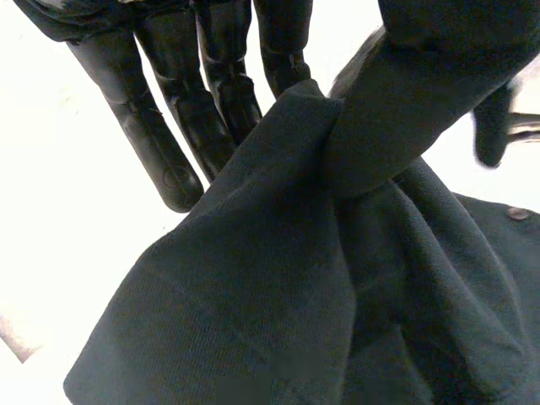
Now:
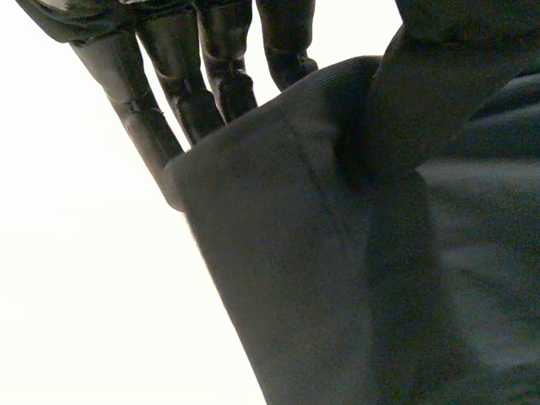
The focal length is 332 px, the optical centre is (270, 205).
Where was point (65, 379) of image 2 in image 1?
[69, 265]
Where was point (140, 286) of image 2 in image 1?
[138, 196]
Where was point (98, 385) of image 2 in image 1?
[96, 274]
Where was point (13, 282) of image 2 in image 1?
[26, 176]
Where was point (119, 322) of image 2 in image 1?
[118, 225]
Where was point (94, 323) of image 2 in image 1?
[95, 223]
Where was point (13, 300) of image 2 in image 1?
[26, 193]
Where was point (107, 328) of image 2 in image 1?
[107, 229]
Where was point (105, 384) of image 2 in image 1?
[103, 274]
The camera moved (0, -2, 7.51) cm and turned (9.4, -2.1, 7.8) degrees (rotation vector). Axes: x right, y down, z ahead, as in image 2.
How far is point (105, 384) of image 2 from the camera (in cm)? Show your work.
Match in image 1: (103, 274)
Lens distortion: small
Corrected for the turn = (103, 274) rotated by (-9.4, 2.1, -7.8) degrees = (124, 354)
Shift in y = 354 − 384 = -30 px
Pixels from centre = 354 − 205 = 149 px
Depth = (focal length × move down − pixels from centre × move ahead) / shift = (332 × (-2) − 149 × 7.51) / (-30) = (-664 − 1118.99) / (-30) = -1782.99 / (-30) = 59.4 cm
